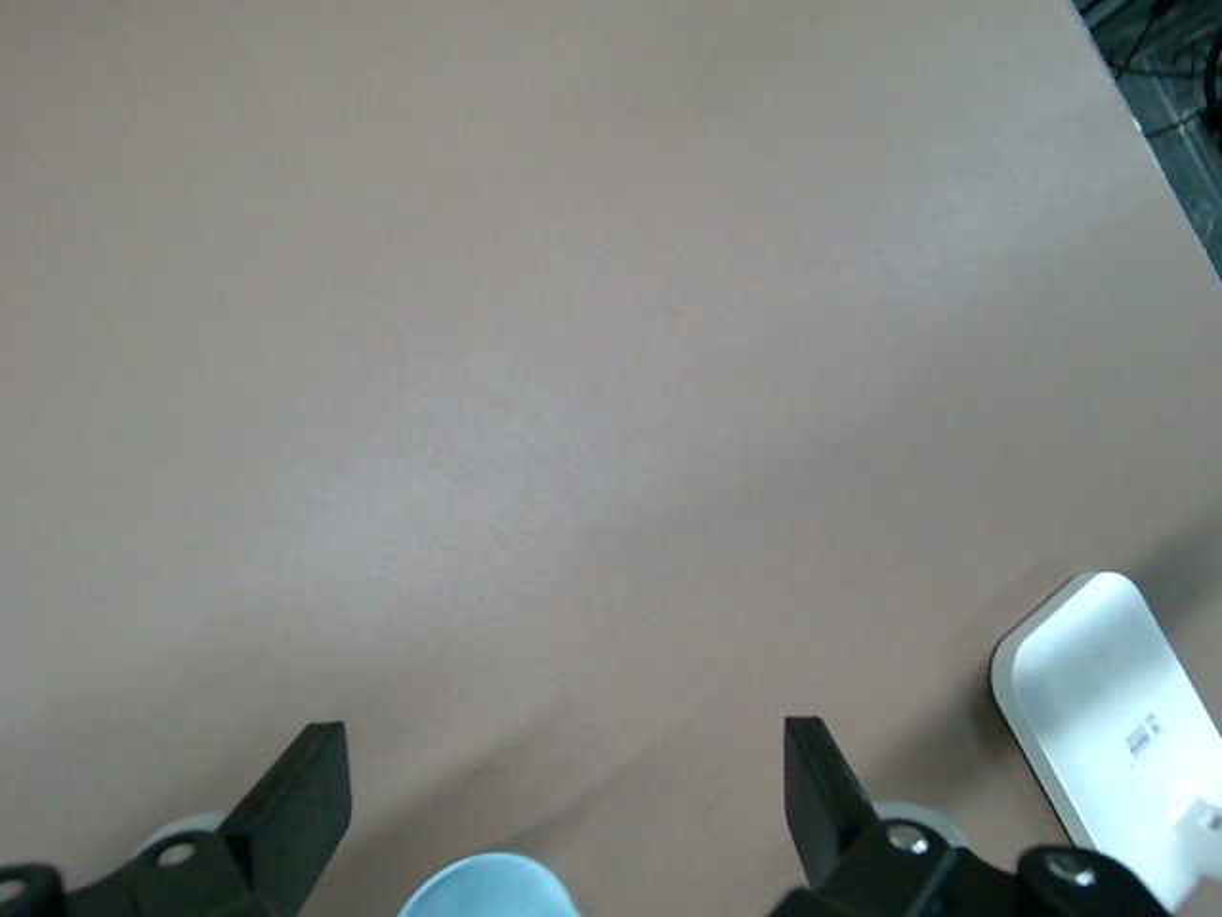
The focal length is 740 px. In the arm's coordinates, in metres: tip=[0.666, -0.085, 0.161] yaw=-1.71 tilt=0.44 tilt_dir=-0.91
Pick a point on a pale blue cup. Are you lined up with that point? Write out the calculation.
Pale blue cup: pixel (485, 883)
Where the gripper would land: (471, 672)
Offset right in the picture ≈ 0.005 m
Offset up in the picture ≈ -0.080 m
Picture right, in the arm's axes = (cos(yaw), sin(yaw)) = (cos(-1.71), sin(-1.71)) = (-0.139, -0.990)
Picture up, in the arm's axes = (-sin(yaw), cos(yaw)) = (0.990, -0.139)
Move = offset right · picture right + offset up · picture up = 0.005 · (-0.139, -0.990) + (-0.080) · (0.990, -0.139) = (-0.080, 0.006) m
Target = tip + move = (0.666, -0.085) + (-0.080, 0.006) = (0.586, -0.079) m
Distance to move = √((-0.080)² + 0.006²) = 0.080 m
Lined up (within 0.02 m)? 0.080 ≥ 0.02, so no
